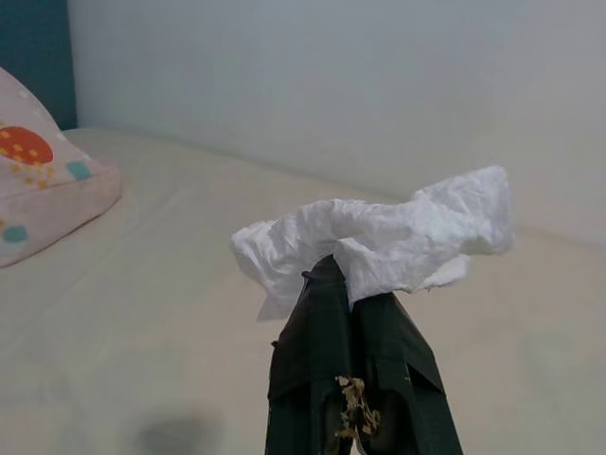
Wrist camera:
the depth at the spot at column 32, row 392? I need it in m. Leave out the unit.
0.301
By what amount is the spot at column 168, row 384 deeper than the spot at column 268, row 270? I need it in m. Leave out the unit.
0.203
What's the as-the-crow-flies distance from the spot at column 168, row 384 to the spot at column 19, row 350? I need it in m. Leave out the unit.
0.136
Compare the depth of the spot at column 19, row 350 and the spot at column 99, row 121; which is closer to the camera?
spot at column 19, row 350
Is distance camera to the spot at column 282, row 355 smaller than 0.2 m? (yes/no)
Yes.
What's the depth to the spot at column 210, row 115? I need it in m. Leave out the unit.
0.853
